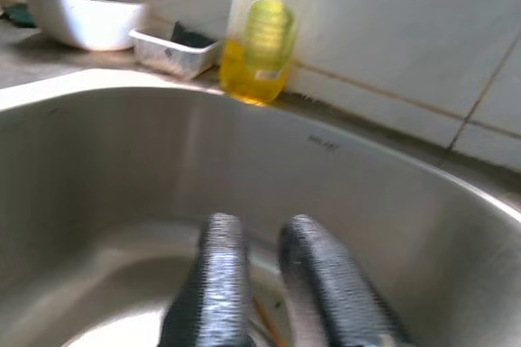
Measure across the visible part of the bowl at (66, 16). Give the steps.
Real span ≈ 10.5 cm
Edge pixels: (30, 10), (132, 29)
Span in pixels = √((132 − 30)² + (29 − 10)²) = 104 px
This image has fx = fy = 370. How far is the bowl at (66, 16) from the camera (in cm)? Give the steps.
Distance from the camera = focal length × real span ÷ span in pixels = 370 × 10.5 ÷ 104 = 37.4 cm
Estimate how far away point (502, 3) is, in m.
0.303
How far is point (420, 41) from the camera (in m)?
0.337
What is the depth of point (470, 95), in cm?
34.0
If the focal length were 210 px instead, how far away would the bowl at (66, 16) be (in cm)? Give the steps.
Distance from the camera = focal length × real span ÷ span in pixels = 210 × 10.5 ÷ 104 = 21.2 cm
